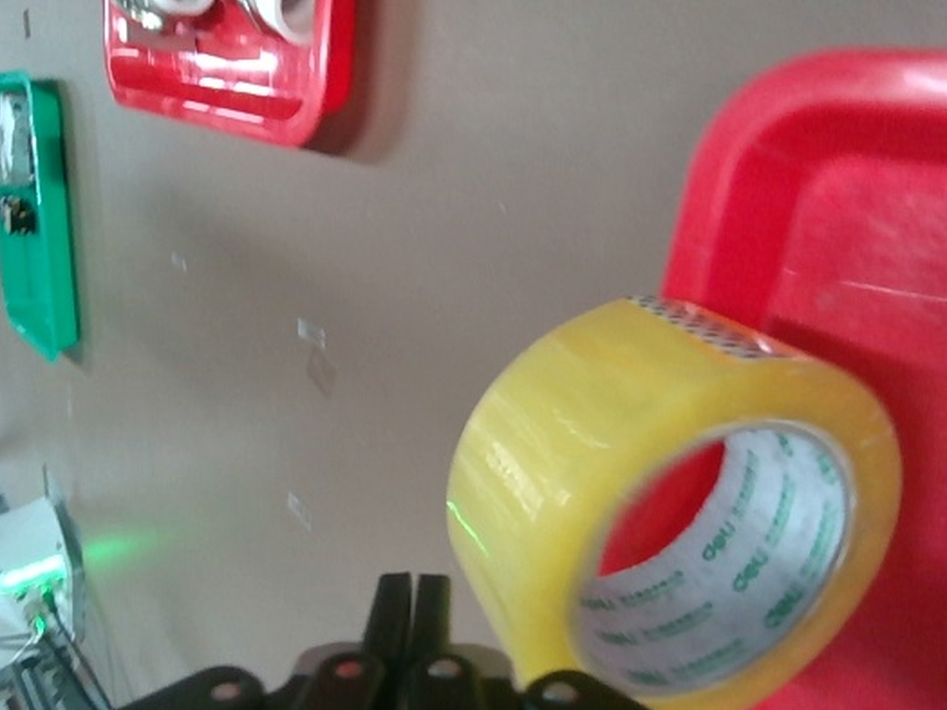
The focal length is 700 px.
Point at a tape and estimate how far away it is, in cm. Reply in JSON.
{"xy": [602, 398], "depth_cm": 16.3}
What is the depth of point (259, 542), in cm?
54.2
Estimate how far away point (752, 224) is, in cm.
20.5
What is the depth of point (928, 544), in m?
0.200
